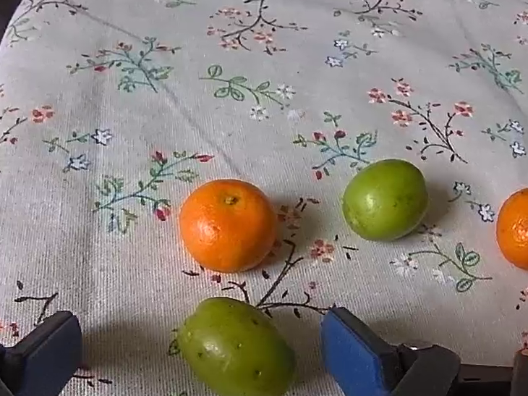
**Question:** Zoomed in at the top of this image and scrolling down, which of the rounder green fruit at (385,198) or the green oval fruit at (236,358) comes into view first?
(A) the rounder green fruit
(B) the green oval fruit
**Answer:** A

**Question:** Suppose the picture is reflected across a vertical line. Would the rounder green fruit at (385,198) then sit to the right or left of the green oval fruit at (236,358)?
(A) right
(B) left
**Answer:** B

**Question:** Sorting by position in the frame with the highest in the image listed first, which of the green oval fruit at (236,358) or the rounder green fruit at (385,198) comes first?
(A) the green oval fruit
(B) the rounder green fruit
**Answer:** B

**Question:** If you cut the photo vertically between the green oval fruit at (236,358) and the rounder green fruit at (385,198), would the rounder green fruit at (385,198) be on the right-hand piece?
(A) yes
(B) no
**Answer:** A

